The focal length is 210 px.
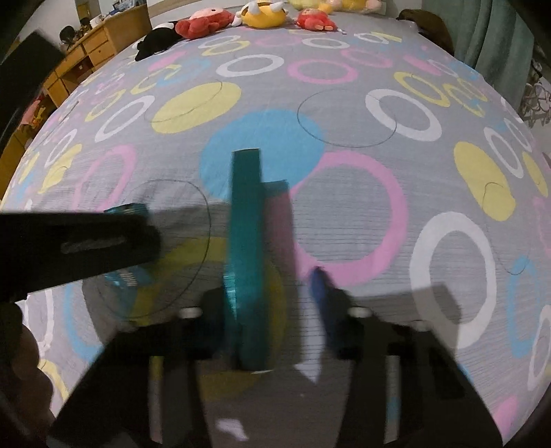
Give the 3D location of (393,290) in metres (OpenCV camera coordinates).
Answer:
(0.073, 0.043, 0.113)

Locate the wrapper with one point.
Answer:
(126, 275)

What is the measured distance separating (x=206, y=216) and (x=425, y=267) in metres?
0.157

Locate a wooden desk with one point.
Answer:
(82, 55)

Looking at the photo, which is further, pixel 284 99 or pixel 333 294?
pixel 284 99

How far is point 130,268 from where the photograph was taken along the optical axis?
0.107m

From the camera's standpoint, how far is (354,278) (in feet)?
0.390

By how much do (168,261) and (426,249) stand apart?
7.08 inches

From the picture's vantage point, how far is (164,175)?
0.163 m

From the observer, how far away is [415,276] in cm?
11.5

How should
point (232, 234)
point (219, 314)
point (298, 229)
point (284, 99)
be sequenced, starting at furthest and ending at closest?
point (284, 99), point (298, 229), point (232, 234), point (219, 314)

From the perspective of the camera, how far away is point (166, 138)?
0.188 metres

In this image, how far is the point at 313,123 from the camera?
0.183m

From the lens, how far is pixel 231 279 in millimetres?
98

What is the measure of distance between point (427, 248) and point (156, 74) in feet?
1.687

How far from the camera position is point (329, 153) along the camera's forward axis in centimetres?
16.4

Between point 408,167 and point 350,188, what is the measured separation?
6.6 centimetres

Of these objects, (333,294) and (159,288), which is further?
(159,288)

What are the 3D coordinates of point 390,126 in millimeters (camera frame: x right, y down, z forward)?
(117, -98, 182)
